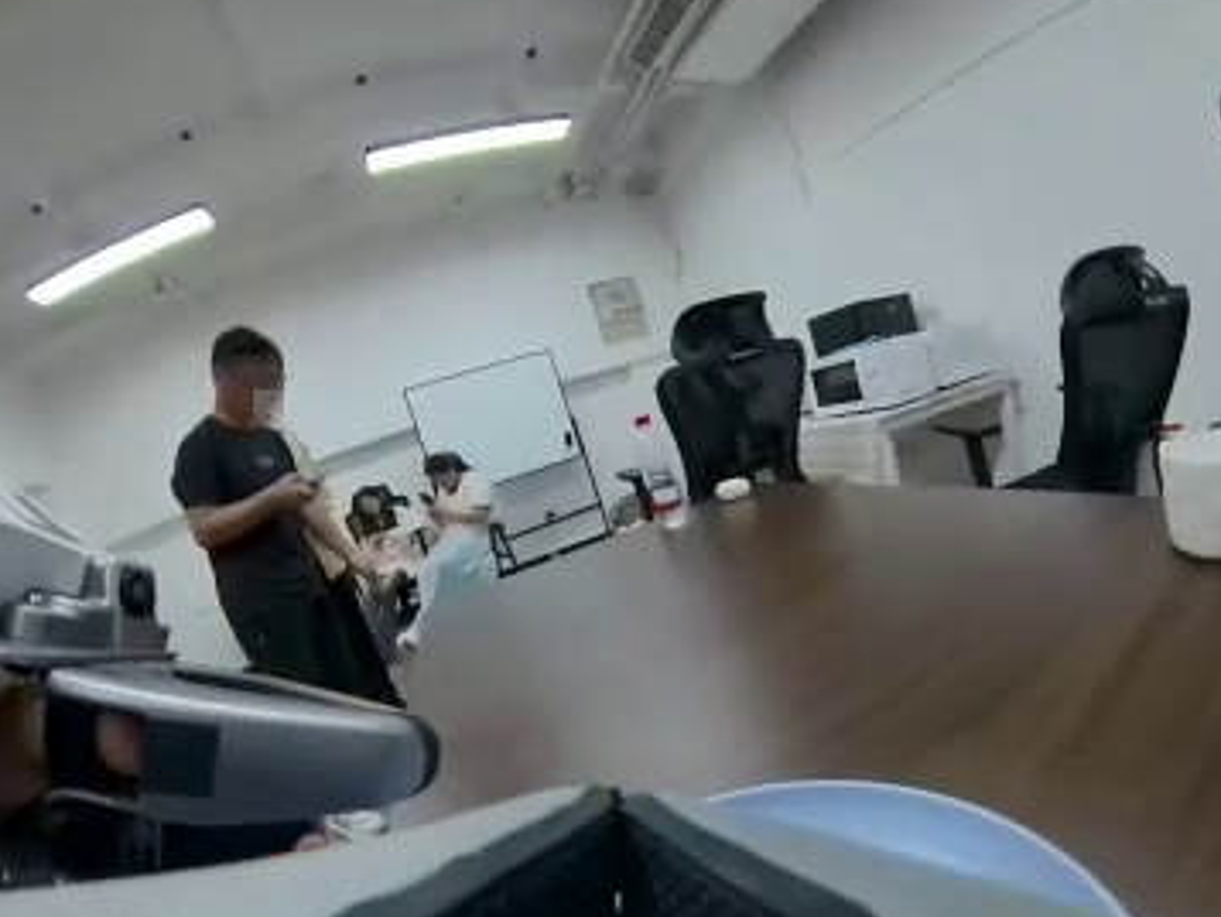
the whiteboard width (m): 1.24
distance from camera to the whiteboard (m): 4.17
